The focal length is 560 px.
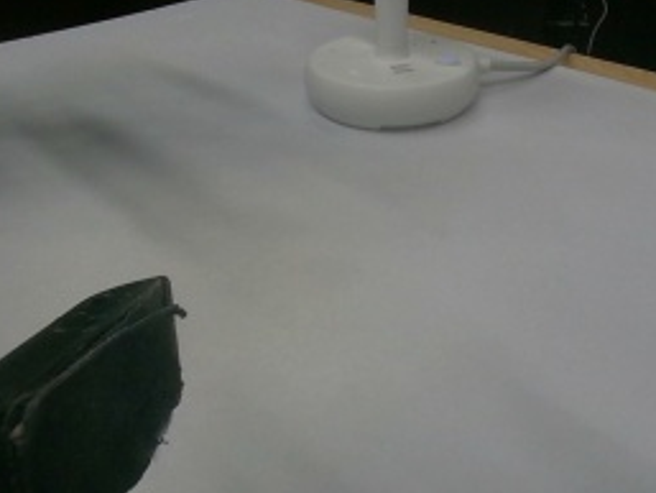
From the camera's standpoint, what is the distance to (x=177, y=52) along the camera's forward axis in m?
0.495

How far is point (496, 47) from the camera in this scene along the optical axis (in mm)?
532

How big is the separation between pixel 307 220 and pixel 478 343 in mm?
110

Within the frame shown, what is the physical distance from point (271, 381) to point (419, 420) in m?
0.054

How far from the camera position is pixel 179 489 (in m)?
0.167

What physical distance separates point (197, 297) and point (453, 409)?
11.6cm

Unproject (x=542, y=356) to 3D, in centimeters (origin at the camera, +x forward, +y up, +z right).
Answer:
(19.5, -4.0, 7.9)

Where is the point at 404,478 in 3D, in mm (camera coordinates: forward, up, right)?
(162, -70, 23)

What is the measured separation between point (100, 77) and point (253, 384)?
13.59 inches

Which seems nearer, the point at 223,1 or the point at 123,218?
the point at 123,218

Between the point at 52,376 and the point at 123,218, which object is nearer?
the point at 52,376

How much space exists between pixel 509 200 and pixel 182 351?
17.4cm

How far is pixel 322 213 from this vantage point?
281 millimetres

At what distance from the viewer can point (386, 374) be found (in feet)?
0.641

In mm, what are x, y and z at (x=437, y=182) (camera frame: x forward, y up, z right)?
(298, 34, 60)

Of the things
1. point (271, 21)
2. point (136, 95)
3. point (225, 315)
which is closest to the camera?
point (225, 315)

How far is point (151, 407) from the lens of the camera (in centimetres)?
8.0

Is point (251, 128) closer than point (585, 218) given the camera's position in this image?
No

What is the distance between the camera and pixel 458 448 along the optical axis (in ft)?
0.552

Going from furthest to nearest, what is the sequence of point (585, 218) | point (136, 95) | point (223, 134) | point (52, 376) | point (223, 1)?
point (223, 1) → point (136, 95) → point (223, 134) → point (585, 218) → point (52, 376)

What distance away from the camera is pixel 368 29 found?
1.733 feet

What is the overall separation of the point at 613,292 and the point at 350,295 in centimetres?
11.0

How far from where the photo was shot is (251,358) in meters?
0.207
